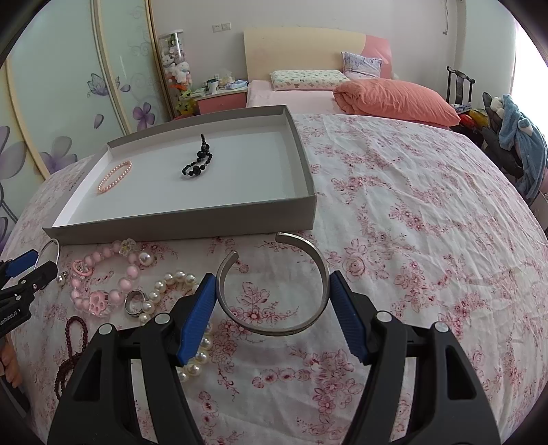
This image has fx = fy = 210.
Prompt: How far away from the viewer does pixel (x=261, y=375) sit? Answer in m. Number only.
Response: 0.097

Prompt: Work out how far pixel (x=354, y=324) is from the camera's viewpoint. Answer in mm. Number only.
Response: 75

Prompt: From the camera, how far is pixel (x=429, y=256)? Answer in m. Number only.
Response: 0.136

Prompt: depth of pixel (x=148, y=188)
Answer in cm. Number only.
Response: 21.7

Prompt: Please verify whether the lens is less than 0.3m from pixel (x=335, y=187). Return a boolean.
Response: True

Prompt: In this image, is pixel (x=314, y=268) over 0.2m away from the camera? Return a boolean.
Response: False

